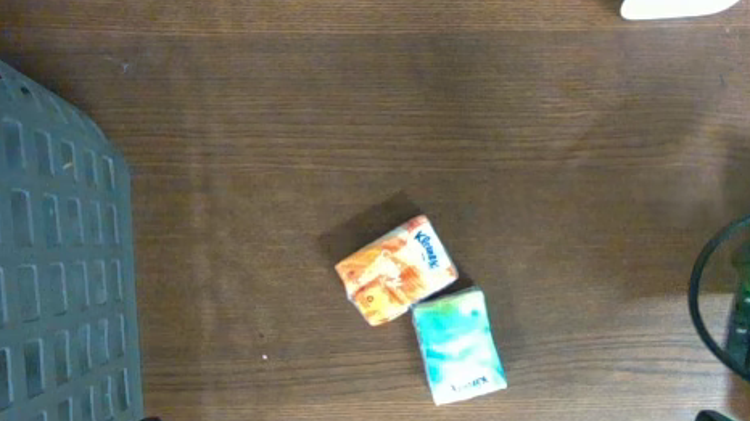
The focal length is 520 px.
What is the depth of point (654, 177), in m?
0.402
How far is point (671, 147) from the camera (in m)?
0.402
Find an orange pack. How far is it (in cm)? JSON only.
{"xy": [398, 269], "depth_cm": 37.2}
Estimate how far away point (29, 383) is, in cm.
25.5
